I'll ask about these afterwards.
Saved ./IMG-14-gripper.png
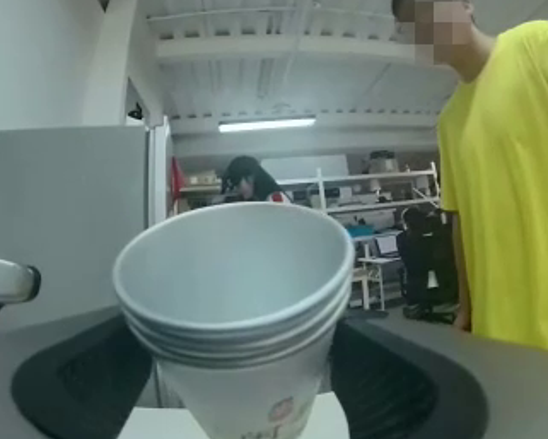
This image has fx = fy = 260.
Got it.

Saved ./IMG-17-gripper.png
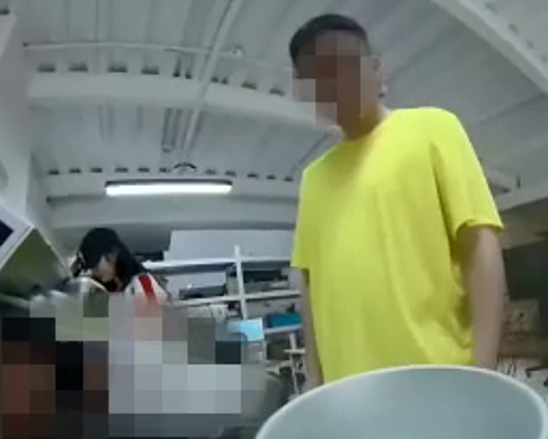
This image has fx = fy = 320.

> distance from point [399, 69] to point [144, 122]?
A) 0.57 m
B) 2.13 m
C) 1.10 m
B) 2.13 m
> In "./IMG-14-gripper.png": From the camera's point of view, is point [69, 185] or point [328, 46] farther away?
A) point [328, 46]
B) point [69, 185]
A) point [328, 46]
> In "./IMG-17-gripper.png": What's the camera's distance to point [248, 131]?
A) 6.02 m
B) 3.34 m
B) 3.34 m
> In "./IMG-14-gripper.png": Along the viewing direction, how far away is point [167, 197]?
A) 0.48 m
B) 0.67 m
B) 0.67 m
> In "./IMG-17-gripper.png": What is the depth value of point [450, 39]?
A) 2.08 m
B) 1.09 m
A) 2.08 m
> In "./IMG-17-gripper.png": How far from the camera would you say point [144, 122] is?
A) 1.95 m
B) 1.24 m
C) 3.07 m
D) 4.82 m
C) 3.07 m
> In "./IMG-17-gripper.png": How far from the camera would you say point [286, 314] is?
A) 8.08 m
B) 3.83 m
B) 3.83 m
